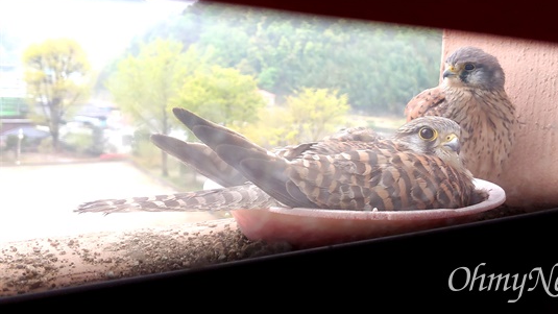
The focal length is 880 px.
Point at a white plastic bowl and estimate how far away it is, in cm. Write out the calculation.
Pixel: (354, 220)
Endpoints: (241, 231), (504, 199)
Span in pixels = √((504 − 241)² + (231 − 199)²) = 265 px
Physical span ≈ 22.1 cm
Depth = focal length × physical span ÷ span in pixels = 880 × 22.1 ÷ 265 = 73.4 cm
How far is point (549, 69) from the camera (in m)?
0.865
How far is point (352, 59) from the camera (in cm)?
74.0
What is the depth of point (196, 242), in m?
0.687
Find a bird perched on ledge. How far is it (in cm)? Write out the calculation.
Pixel: (317, 171)
Endpoints: (79, 209), (464, 168)
Span in pixels = √((464 − 79)² + (209 − 168)²) = 387 px
Physical span ≈ 31.9 cm
Depth = focal length × physical span ÷ span in pixels = 880 × 31.9 ÷ 387 = 72.5 cm
